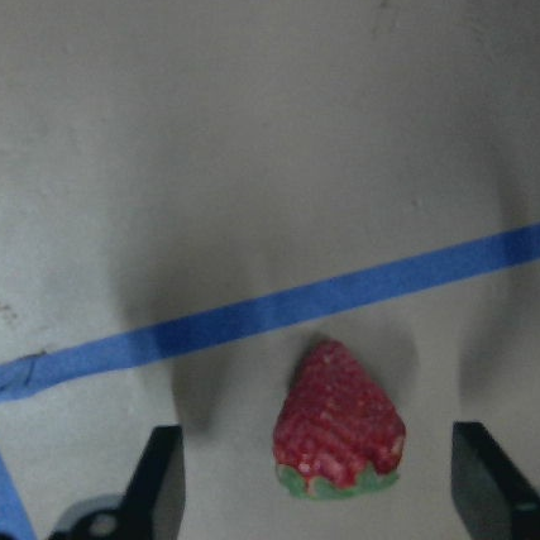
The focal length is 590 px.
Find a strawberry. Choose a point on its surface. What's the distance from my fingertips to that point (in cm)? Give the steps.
Where the fingertips would meet: pixel (315, 450), depth ≈ 16.0 cm
Strawberry: pixel (340, 431), depth ≈ 13.4 cm
Ahead = object depth - fingertip depth = 13.4 - 16.0 = -2.6 cm
Right of the fingertips ≈ 0.4 cm
Down from the fingertips ≈ -1.4 cm
Total distance = √(ahead² + right² + down²) = √((-2.6)² + 0.4² + (-1.4)²) = 3.0 cm
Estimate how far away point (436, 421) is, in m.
0.17
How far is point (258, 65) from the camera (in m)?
0.13
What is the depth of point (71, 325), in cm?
14.5
